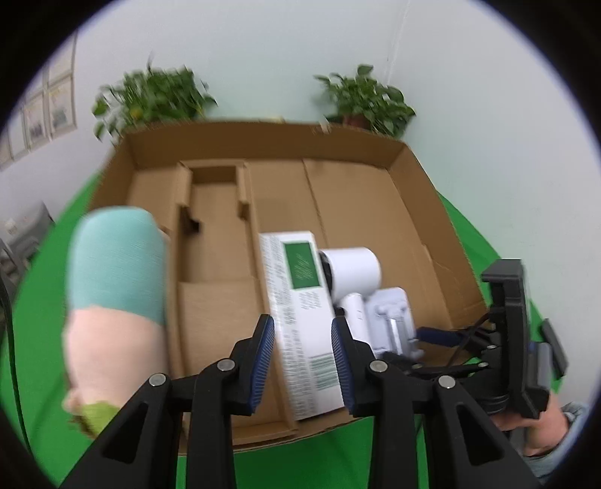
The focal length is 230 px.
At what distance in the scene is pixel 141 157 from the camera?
0.847 feet

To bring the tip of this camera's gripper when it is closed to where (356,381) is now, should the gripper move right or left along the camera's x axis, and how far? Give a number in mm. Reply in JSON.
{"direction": "right", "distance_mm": 20}

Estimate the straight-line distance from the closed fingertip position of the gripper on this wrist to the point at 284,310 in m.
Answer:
0.084

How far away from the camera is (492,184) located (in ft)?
1.714

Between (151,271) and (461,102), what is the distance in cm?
99.0

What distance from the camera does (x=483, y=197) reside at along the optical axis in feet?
1.865

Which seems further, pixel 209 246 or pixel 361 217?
pixel 361 217

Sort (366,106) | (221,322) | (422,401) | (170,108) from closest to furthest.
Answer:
(422,401)
(221,322)
(170,108)
(366,106)

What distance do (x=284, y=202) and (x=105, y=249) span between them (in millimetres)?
238

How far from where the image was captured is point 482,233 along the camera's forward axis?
1.937ft

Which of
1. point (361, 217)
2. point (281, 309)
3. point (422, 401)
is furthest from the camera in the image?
point (361, 217)

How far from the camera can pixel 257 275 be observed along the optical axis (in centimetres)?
20.1

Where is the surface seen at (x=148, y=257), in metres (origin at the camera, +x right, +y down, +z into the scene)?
(-0.115, -0.001, 0.146)

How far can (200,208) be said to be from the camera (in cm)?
23.6

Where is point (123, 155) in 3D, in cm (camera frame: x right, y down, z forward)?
(-24.9, -14.5, 22.7)

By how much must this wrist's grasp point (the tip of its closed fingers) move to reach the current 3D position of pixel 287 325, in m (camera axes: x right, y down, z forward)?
(-0.012, 0.027, 0.076)

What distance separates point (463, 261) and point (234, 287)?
0.996 feet

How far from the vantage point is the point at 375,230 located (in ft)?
1.081

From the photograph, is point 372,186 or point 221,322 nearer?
point 221,322

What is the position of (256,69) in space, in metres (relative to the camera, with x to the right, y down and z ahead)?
(-0.207, -0.879, 0.789)

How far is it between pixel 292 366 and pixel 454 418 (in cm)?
16.3

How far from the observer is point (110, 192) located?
203 mm

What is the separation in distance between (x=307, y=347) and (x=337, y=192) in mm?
239

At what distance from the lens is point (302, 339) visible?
0.205 metres

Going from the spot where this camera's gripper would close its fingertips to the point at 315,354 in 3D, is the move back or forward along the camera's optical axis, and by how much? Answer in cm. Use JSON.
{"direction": "forward", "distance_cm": 7.1}

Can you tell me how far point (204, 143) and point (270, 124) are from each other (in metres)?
0.100

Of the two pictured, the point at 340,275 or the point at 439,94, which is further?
the point at 439,94
